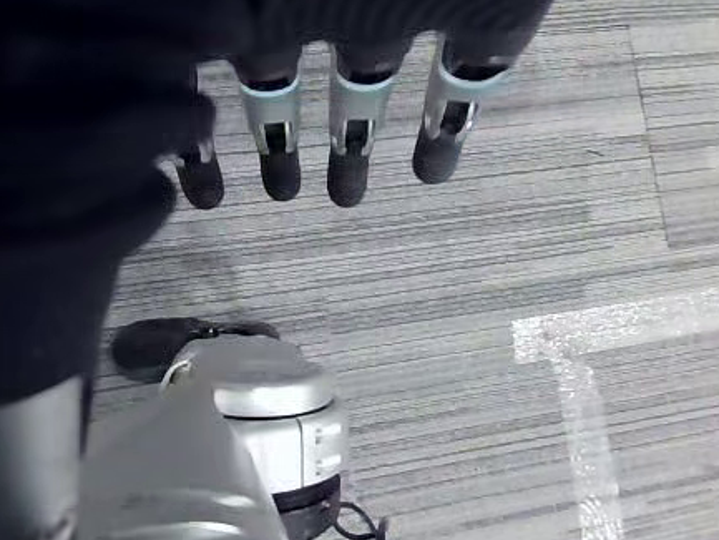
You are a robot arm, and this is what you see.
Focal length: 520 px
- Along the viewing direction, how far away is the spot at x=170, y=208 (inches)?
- 2.8 in
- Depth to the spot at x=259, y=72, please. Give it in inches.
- 5.7 in
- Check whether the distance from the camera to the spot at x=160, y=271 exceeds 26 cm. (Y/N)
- Y
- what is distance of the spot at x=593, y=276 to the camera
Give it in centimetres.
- 73.8 cm
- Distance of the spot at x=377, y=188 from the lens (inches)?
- 26.0 in
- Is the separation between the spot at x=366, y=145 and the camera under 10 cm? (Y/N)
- N
